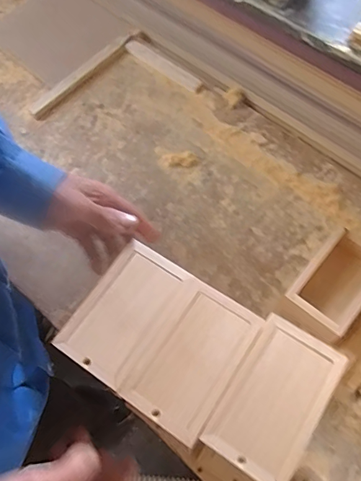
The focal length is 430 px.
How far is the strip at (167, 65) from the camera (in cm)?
74.0
